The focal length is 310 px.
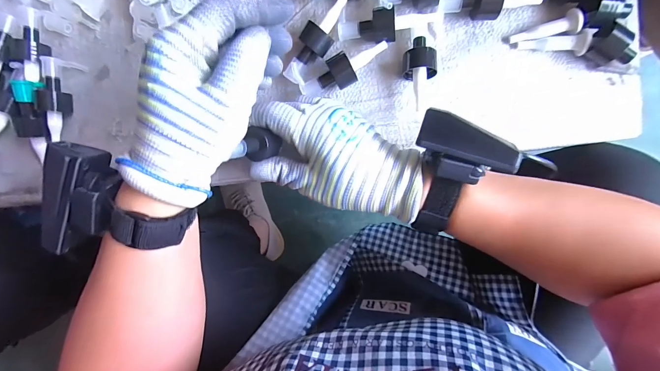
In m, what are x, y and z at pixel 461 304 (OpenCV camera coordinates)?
(0.140, 0.127, 0.330)

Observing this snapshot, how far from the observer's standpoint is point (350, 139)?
23.9cm

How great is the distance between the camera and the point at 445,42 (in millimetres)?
299

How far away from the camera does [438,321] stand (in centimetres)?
23.3

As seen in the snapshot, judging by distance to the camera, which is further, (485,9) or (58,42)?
(58,42)

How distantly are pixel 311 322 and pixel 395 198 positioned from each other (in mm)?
195

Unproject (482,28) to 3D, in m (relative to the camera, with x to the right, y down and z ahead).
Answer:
(0.146, -0.151, 0.296)

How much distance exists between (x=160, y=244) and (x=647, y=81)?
101.5 cm

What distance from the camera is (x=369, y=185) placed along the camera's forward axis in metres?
0.241

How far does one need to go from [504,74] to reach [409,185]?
17.1 centimetres

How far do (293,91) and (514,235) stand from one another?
0.235m

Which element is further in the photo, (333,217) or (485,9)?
(333,217)

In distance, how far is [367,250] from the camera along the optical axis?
40.5 cm

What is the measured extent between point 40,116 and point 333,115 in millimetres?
306

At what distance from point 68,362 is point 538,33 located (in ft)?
1.586

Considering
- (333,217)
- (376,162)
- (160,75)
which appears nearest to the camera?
(160,75)

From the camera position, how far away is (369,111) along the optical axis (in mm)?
309

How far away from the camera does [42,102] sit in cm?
29.9

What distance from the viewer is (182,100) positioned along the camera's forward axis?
0.572 ft

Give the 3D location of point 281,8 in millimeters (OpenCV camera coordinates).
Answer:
(-32, -118, 201)

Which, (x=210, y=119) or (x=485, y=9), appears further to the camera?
(x=485, y=9)

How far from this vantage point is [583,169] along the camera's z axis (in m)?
0.330

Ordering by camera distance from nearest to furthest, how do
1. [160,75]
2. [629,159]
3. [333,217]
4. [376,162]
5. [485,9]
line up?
1. [160,75]
2. [376,162]
3. [485,9]
4. [629,159]
5. [333,217]
